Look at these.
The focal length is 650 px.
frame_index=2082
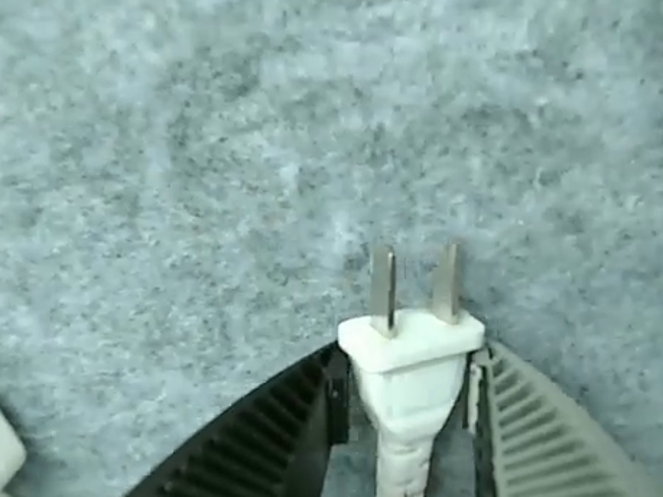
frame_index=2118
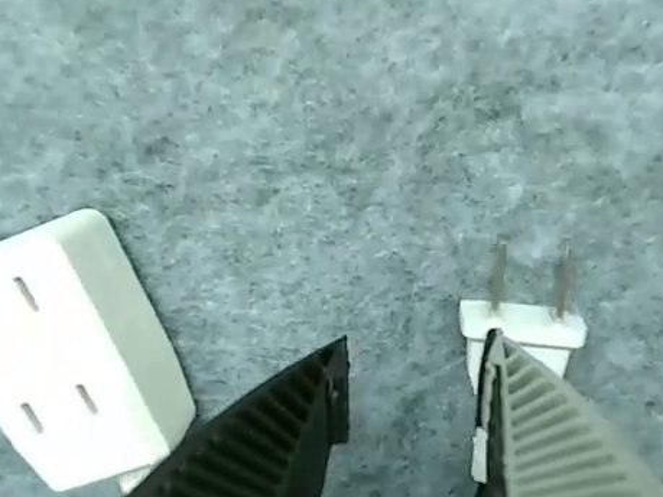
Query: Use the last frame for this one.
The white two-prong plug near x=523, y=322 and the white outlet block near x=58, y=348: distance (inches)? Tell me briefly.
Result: About 3.5 inches apart.
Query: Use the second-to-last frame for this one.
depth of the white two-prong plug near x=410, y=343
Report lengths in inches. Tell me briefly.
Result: Around 4.4 inches.
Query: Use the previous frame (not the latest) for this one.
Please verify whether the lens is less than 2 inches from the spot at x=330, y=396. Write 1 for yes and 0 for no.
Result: 0
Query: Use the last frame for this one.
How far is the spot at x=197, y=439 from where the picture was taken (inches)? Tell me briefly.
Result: 3.9 inches, roughly.
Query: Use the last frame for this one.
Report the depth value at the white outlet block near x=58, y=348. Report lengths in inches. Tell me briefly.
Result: 4.8 inches.
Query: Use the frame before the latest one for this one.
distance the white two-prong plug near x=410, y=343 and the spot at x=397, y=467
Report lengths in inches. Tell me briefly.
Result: My estimate is 1.0 inches.
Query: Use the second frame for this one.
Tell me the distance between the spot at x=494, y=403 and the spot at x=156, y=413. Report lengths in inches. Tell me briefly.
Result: Around 2.6 inches.
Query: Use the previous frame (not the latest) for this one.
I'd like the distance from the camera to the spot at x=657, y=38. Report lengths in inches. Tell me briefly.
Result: The spot at x=657, y=38 sits about 4.0 inches away.
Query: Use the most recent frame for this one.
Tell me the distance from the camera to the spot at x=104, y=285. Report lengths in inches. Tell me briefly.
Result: Roughly 4.9 inches.
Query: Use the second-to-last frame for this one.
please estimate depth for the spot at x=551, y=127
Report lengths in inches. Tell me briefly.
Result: Roughly 4.2 inches from the viewpoint.
